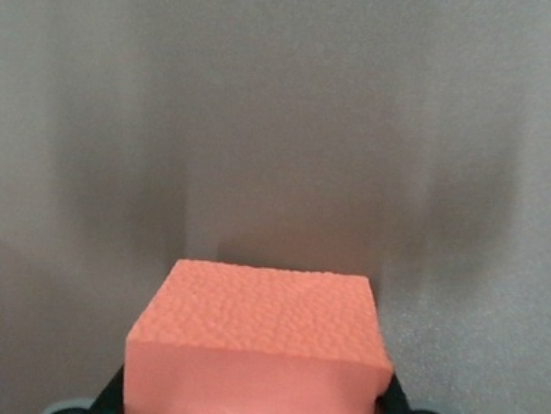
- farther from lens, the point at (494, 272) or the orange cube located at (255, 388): point at (494, 272)
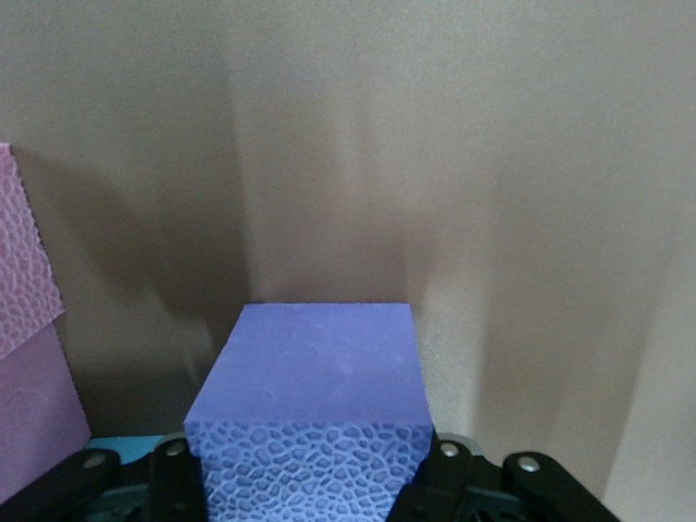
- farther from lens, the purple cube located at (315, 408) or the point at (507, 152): point at (507, 152)
